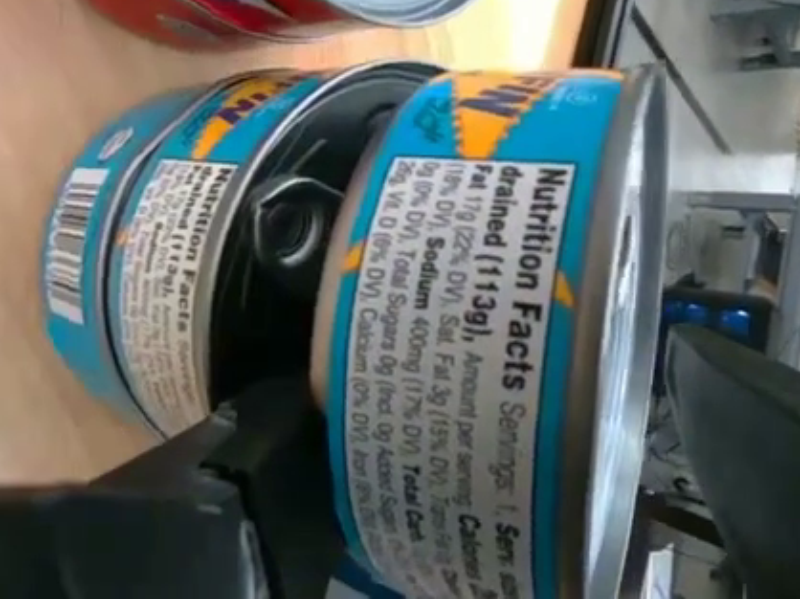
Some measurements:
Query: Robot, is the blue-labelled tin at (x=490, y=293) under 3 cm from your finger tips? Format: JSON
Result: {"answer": false}
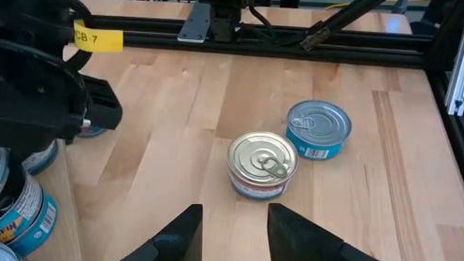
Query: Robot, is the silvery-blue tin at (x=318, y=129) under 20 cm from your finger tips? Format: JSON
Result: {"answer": false}
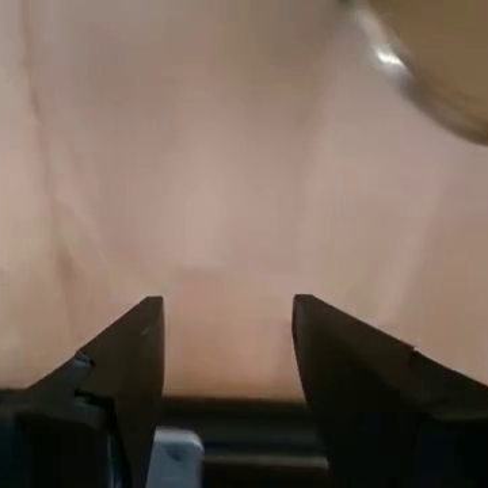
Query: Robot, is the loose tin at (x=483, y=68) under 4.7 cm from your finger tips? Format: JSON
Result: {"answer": false}
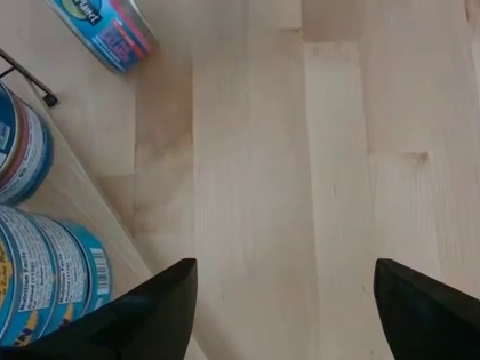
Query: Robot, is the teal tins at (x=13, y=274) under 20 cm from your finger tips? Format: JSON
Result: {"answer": true}
